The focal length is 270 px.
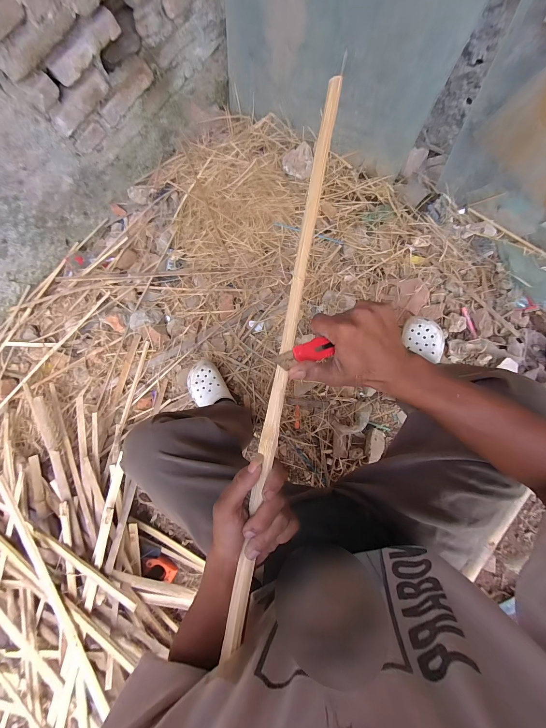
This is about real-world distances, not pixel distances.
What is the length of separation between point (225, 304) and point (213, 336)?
0.373ft

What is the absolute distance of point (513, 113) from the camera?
0.650 m

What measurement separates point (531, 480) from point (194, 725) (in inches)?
14.98

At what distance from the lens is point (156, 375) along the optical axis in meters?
0.880

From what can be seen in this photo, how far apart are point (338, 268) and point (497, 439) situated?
2.339ft

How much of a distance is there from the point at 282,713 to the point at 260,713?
0.019 meters

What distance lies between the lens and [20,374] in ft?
3.157

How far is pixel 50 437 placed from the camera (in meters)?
0.794

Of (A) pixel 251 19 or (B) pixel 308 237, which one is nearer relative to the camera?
(B) pixel 308 237

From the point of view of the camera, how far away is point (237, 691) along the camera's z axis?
23.8 centimetres

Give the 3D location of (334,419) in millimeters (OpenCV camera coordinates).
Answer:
(183, 166, 816)

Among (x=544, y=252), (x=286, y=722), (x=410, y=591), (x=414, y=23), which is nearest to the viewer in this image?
(x=286, y=722)

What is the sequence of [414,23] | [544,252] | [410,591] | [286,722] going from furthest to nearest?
[544,252] > [414,23] > [410,591] > [286,722]

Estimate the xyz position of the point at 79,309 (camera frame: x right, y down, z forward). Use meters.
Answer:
(-0.696, -0.196, 0.978)

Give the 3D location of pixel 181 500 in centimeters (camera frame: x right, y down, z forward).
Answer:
(-14.1, 21.0, 41.9)

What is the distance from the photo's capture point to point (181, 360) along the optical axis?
0.890 m

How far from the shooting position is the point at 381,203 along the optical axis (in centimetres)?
87.0

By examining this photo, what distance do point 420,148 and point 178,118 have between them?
0.841m

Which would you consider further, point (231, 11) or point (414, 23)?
point (231, 11)

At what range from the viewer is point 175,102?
0.946m

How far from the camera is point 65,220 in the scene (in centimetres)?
92.0

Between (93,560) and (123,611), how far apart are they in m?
0.152

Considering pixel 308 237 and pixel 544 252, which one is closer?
pixel 308 237
